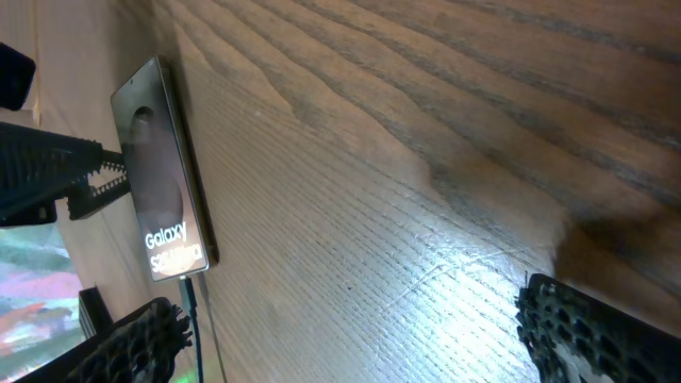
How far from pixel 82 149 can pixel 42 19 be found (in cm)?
50.0

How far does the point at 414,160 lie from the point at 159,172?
20.8 centimetres

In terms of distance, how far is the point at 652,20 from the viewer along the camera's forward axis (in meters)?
0.081

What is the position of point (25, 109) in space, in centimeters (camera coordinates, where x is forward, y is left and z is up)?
(63.3, 57.8, 14.9)

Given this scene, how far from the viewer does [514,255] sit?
0.353ft

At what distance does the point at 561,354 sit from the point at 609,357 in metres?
0.019

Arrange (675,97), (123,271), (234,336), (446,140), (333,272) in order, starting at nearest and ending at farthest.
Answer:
1. (675,97)
2. (446,140)
3. (333,272)
4. (234,336)
5. (123,271)

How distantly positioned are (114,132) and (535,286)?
1.317ft

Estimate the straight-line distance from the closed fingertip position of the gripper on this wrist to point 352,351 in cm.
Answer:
7.7

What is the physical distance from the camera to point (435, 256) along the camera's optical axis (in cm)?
12.6

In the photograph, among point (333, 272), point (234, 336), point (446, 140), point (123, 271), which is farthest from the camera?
point (123, 271)

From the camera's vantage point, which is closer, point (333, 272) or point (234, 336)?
point (333, 272)

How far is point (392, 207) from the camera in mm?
136

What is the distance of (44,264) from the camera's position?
2.613 ft

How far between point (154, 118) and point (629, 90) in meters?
0.269

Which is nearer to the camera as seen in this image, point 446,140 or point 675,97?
point 675,97

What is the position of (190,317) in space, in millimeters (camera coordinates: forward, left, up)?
(274, 117, -102)

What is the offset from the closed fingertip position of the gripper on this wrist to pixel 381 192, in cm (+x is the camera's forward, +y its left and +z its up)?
(4.4, -1.8, 3.4)

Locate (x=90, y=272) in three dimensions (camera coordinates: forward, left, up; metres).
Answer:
(0.512, 0.369, -0.125)

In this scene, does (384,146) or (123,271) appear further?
(123,271)

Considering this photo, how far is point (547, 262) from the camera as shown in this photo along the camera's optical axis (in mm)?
102

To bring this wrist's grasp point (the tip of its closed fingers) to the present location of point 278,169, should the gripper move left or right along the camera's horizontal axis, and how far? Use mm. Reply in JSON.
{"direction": "left", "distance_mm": 31}

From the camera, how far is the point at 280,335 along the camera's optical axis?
7.81 inches

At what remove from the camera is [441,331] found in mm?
128

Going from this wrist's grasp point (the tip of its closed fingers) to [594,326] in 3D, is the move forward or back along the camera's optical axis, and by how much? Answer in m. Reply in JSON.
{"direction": "back", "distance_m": 0.028}

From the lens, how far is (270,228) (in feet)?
0.630

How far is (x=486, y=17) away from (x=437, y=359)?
4.73 inches
